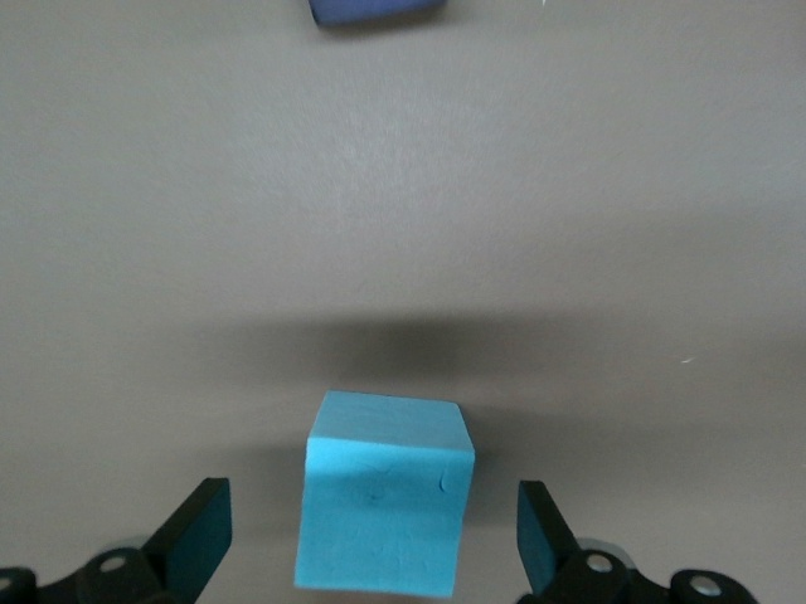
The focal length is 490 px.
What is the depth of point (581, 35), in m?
0.213
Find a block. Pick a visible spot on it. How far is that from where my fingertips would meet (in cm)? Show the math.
Where the fingertips would meet: at (376, 491), depth: about 16.4 cm
Block: at (391, 459), depth: about 17.5 cm
Forward = object depth - fingertip depth = 17.5 - 16.4 = 1.1 cm
Right of the fingertips: about 0.5 cm
Down from the fingertips: about -0.8 cm
Distance = sqrt(forward^2 + right^2 + down^2) = sqrt(1.1^2 + 0.5^2 + (-0.8)^2) = 1.4 cm
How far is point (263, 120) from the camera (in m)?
0.212
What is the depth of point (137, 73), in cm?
20.7
